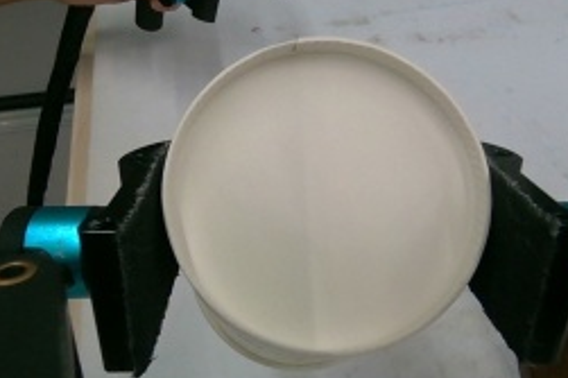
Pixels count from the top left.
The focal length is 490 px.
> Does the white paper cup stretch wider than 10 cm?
no
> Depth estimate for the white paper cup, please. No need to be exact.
about 9 cm
